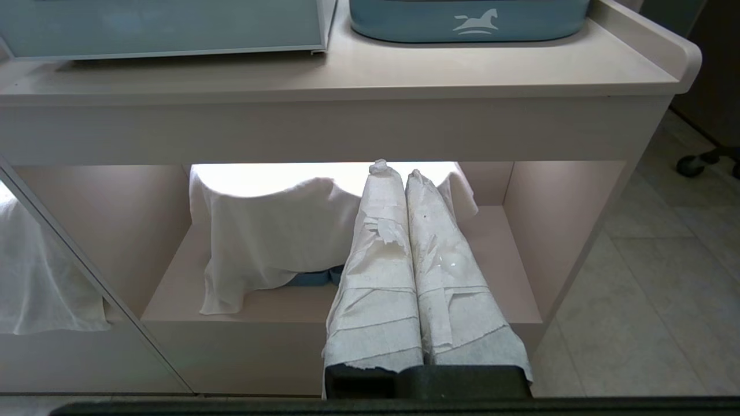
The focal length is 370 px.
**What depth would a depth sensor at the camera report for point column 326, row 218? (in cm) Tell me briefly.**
About 69.0 cm.

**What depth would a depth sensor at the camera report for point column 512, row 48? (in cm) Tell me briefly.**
About 47.4 cm.

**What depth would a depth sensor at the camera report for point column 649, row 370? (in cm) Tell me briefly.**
About 107.0 cm.

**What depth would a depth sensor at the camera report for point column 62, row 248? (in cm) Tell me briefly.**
About 61.8 cm.

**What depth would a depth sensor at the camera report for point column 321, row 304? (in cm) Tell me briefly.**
About 78.0 cm.

